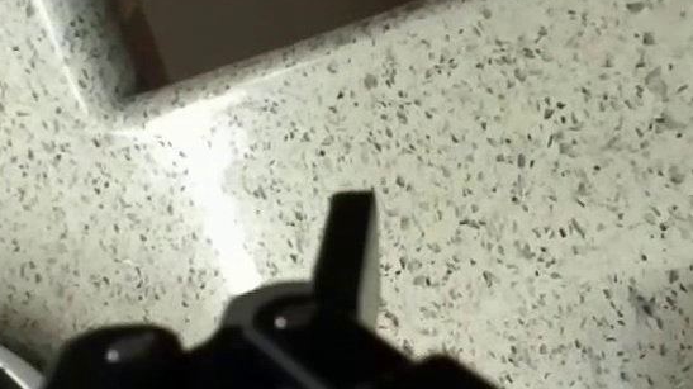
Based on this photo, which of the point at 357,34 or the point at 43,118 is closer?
the point at 357,34

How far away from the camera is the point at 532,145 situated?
12.63 inches

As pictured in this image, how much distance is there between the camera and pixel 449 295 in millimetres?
355

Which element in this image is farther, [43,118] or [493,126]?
[43,118]

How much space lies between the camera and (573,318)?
0.332 metres

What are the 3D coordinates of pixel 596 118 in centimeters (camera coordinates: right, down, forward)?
(8.5, -2.6, 30.7)

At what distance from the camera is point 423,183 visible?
0.346 metres

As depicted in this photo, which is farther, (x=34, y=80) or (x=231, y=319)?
(x=34, y=80)

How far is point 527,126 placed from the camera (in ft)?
1.049

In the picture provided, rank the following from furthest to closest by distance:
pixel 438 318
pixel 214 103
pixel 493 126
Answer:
pixel 214 103
pixel 438 318
pixel 493 126

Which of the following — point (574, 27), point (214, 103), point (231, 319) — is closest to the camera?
point (231, 319)

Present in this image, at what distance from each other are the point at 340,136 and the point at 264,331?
0.246 meters

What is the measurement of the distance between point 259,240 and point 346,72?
84mm

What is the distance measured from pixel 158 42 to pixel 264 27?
106 millimetres

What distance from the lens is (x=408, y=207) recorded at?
352 millimetres

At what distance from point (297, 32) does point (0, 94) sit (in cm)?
20.0

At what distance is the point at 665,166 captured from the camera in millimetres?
300

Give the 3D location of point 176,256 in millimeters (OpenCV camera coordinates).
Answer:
(-72, 26, 414)

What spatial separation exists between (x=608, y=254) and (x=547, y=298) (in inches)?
1.17

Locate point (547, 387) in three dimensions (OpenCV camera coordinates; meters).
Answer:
(0.075, 0.072, 0.345)

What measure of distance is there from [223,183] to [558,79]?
0.494 ft

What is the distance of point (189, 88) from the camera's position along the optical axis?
1.287ft

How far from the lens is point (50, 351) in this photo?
0.468 meters
